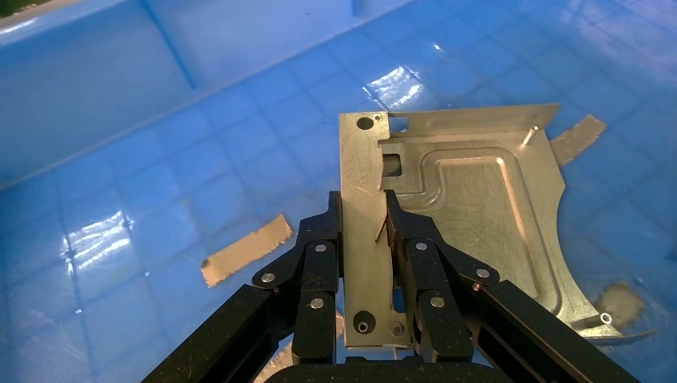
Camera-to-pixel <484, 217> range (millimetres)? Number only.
221

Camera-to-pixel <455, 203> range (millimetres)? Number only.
225

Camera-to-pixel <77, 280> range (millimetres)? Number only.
243

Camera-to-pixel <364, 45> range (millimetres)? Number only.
339

